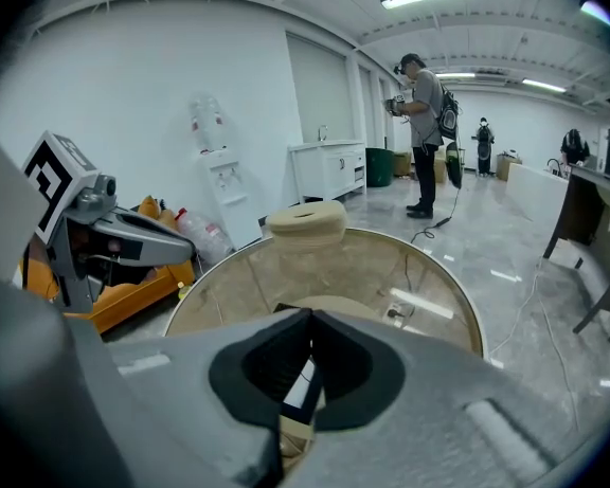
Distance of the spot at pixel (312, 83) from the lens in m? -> 1.65
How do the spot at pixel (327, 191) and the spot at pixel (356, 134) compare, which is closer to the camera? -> spot at pixel (327, 191)
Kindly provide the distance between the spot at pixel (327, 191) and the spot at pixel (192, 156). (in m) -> 1.35
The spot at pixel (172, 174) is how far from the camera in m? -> 1.02
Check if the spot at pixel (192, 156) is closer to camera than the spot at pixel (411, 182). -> Yes.
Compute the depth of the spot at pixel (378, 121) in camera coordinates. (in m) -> 2.83
